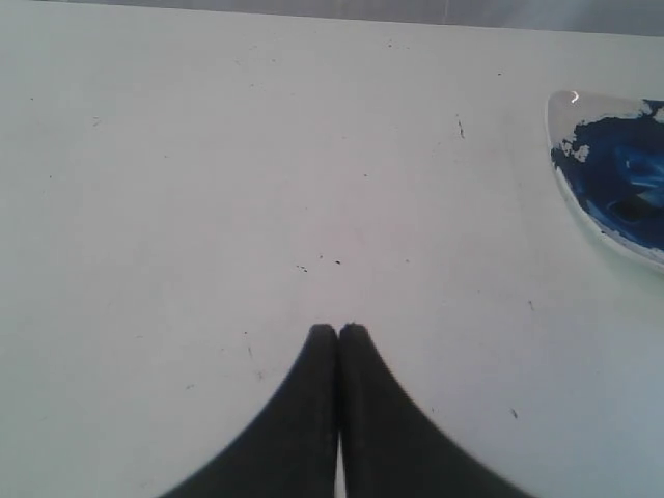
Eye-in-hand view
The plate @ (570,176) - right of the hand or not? yes
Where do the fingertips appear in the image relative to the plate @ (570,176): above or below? below
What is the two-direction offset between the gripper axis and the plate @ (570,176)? right: 17.6 cm, down: 2.8 cm
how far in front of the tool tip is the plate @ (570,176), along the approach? 26.8 cm
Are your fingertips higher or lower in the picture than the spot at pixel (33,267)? lower
